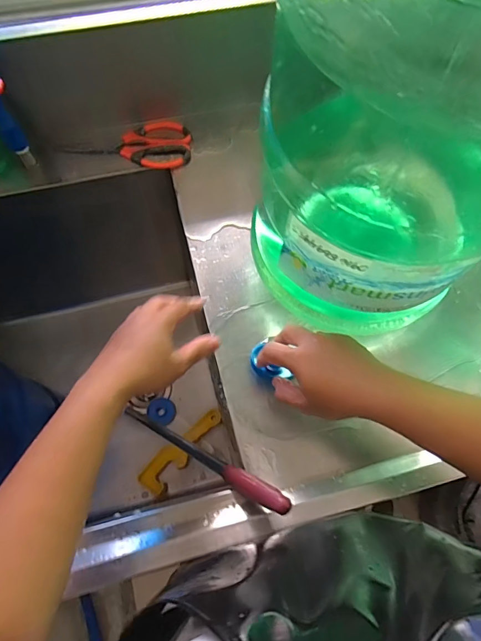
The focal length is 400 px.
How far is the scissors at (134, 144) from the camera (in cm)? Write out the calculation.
Opposite edges: (61, 149), (191, 149)
Physical span across the view: about 19.7 cm
Span in the image = 191 - 61 = 130 px
Depth = focal length * physical span / span in the image = 400 * 19.7 / 130 = 60.6 cm
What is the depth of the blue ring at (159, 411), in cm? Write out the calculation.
Opposite edges: (146, 411), (176, 411)
Physical span across the view: about 6.3 cm
Span in the image = 176 - 146 = 30 px
Depth = focal length * physical span / span in the image = 400 * 6.3 / 30 = 84.0 cm
